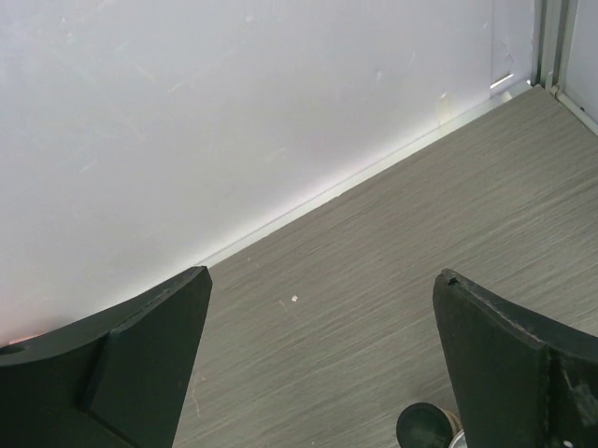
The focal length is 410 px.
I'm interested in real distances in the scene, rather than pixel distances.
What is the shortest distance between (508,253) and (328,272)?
0.207 m

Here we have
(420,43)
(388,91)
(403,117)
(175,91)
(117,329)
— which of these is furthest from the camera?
(403,117)

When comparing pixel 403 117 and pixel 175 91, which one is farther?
pixel 403 117

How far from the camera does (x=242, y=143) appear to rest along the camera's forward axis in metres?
0.467

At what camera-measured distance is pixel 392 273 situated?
462 millimetres

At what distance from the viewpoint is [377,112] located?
48.7 cm

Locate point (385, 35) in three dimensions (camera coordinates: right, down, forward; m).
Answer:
(0.089, -0.193, 0.407)

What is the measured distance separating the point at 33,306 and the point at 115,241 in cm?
17.7

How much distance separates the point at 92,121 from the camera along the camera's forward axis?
396mm

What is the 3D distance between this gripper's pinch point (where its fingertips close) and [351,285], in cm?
33.9

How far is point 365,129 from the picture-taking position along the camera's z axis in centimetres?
50.2

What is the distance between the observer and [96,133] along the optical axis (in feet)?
1.334

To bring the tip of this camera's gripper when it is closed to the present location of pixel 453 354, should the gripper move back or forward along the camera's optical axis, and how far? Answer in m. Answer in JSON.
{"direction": "back", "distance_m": 0.026}

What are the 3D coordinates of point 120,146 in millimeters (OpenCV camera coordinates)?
(-182, -80, 426)

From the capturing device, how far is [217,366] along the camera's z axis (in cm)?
51.1

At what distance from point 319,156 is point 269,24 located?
0.184 metres

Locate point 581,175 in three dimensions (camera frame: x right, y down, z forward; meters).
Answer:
(0.305, -0.052, 0.414)

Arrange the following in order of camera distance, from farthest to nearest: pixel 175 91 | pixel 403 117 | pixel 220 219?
pixel 220 219 > pixel 403 117 > pixel 175 91

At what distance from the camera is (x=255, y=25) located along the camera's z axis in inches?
14.41

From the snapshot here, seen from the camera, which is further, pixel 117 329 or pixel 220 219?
pixel 220 219

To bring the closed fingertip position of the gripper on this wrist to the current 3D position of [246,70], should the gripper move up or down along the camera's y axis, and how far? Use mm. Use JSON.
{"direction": "up", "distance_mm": 169}

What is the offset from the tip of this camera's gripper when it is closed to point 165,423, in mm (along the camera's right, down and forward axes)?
(-44, 35, -36)

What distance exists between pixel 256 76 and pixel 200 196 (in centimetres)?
17.7

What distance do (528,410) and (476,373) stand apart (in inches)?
1.04

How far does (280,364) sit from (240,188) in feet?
0.731

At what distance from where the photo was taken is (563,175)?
42.2 centimetres

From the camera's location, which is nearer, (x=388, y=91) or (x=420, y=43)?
(x=420, y=43)
